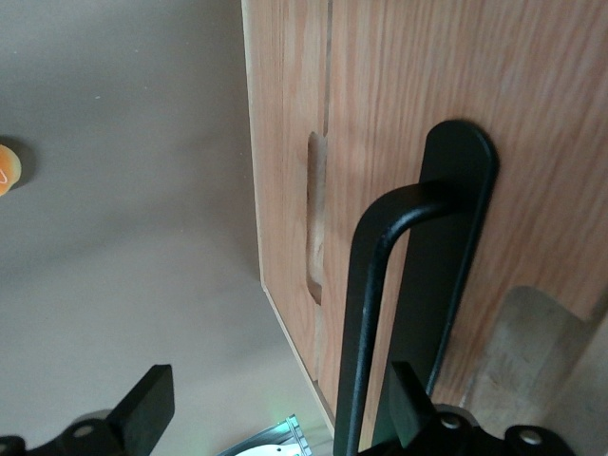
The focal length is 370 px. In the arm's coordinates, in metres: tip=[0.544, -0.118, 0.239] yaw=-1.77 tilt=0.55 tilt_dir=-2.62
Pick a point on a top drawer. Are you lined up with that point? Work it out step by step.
Top drawer: at (494, 85)
Spot straight below the gripper: (198, 165)
Gap right in the picture ≈ 0.055 m
Gap up in the picture ≈ 0.112 m
Picture right, in the arm's axes = (cos(yaw), sin(yaw)) = (cos(-1.77), sin(-1.77)) = (-0.198, -0.980)
Picture up, in the arm's axes = (-sin(yaw), cos(yaw)) = (0.980, -0.198)
Move = gap right × picture right + gap up × picture up = 0.055 × (-0.198, -0.980) + 0.112 × (0.980, -0.198) = (0.099, -0.076) m
Target = tip + move = (0.544, -0.118) + (0.099, -0.076) = (0.643, -0.194) m
Length of the move = √(0.099² + (-0.076)²) = 0.125 m
Lined up (within 0.02 m)? 0.125 ≥ 0.02, so no
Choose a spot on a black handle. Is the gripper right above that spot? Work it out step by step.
Black handle: at (417, 284)
Spot straight below the gripper: (198, 165)
Gap right in the picture ≈ 0.049 m
Gap up in the picture ≈ 0.039 m (as if seen from straight overhead; perspective puts the point's pixel below the landing spot)
Picture right, in the arm's axes = (cos(yaw), sin(yaw)) = (cos(-1.77), sin(-1.77)) = (-0.198, -0.980)
Picture up, in the arm's axes = (-sin(yaw), cos(yaw)) = (0.980, -0.198)
Move = gap right × picture right + gap up × picture up = 0.049 × (-0.198, -0.980) + 0.039 × (0.980, -0.198) = (0.029, -0.056) m
Target = tip + move = (0.544, -0.118) + (0.029, -0.056) = (0.573, -0.174) m
Length of the move = √(0.029² + (-0.056)²) = 0.063 m
Lined up (within 0.02 m)? 0.063 ≥ 0.02, so no
